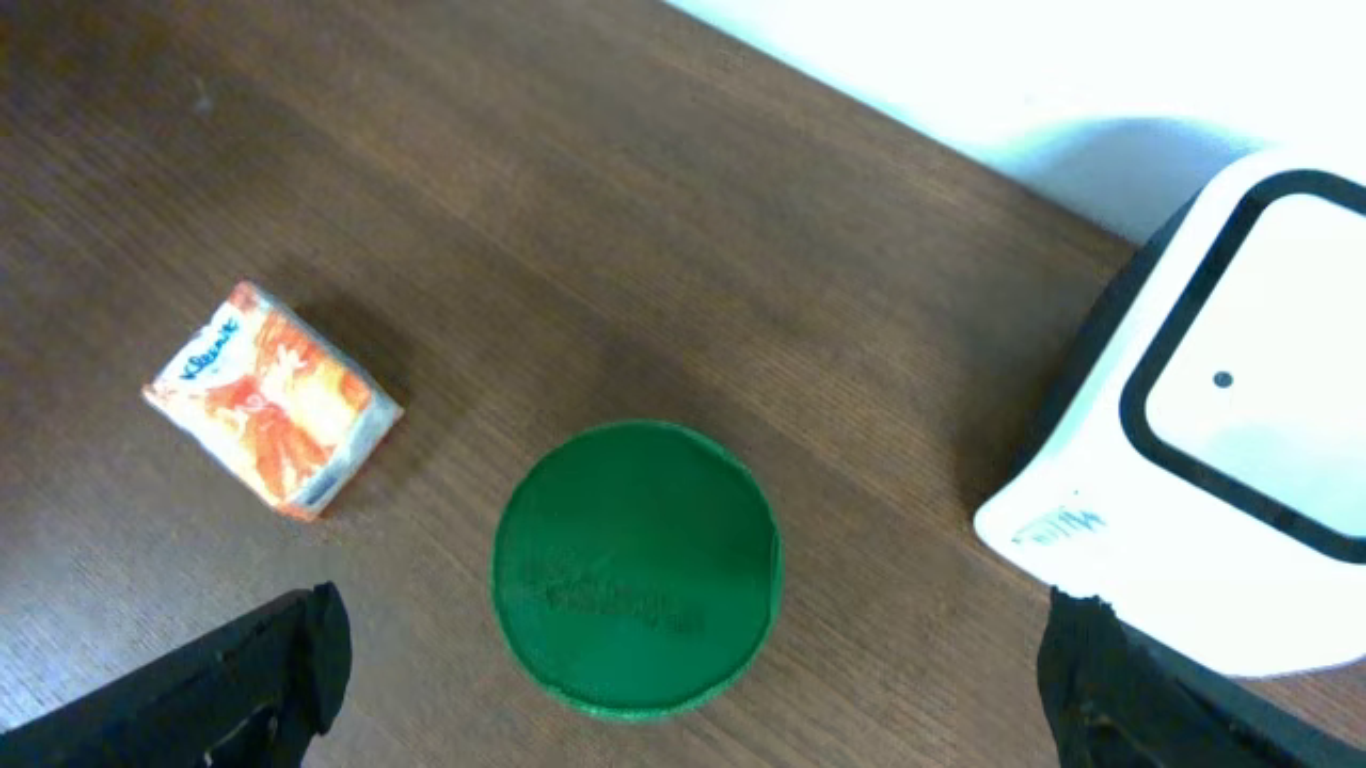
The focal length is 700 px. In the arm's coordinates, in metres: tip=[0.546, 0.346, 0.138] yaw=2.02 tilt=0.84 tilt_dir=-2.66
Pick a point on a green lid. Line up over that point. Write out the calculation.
Green lid: pixel (637, 551)
Where the gripper would land: (685, 652)
Gap right in the picture ≈ -0.011 m
Gap up in the picture ≈ 0.021 m
Picture right, in the arm's axes = (cos(yaw), sin(yaw)) = (cos(2.02), sin(2.02)) = (-0.434, 0.901)
Picture up, in the arm's axes = (-sin(yaw), cos(yaw)) = (-0.901, -0.434)
Move = gap right × picture right + gap up × picture up = -0.011 × (-0.434, 0.901) + 0.021 × (-0.901, -0.434) = (-0.014, -0.019) m
Goal = tip + move = (0.546, 0.346) + (-0.014, -0.019) = (0.532, 0.327) m
Distance to move = √((-0.014)² + (-0.019)²) = 0.024 m
Lined up already (within 0.02 m)? 0.024 ≥ 0.02, so no
